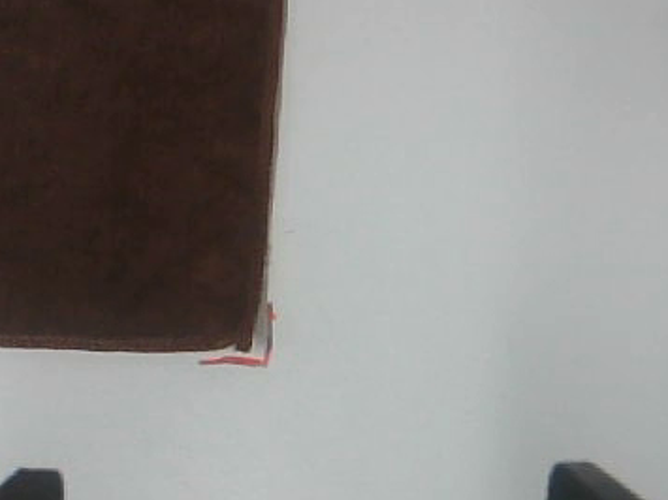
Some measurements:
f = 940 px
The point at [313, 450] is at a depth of 0.327 meters.
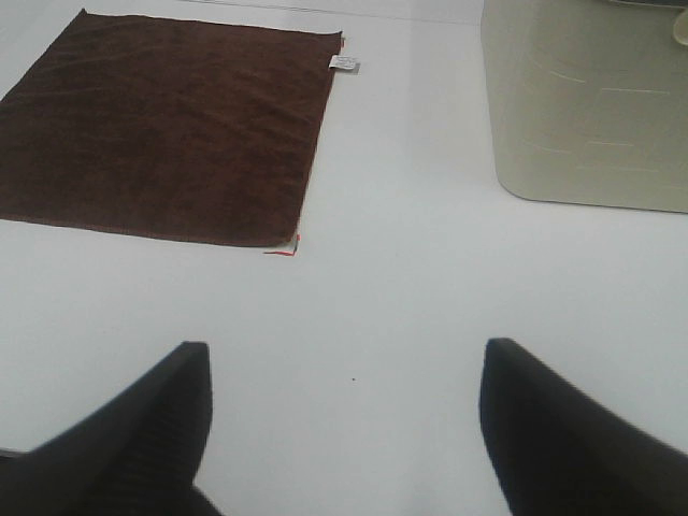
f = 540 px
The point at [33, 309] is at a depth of 0.402 meters.
